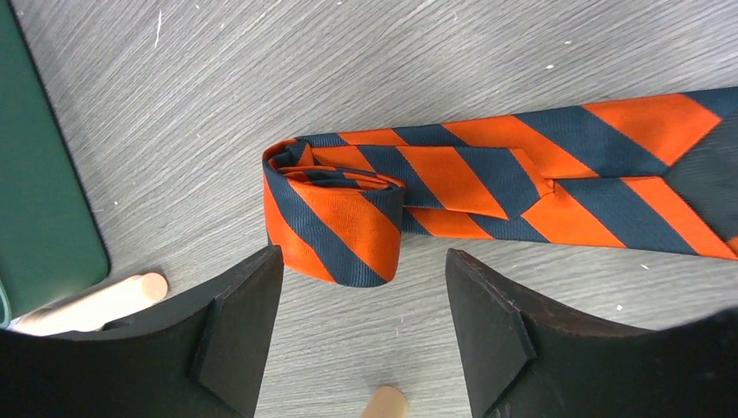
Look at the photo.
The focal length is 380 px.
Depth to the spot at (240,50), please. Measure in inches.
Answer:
9.5in
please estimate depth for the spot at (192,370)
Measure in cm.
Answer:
7.7cm
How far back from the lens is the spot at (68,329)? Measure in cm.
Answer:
35.7cm
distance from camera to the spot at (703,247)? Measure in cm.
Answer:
15.6cm
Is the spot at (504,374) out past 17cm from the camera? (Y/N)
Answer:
N
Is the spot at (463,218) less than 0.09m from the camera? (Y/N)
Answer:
N
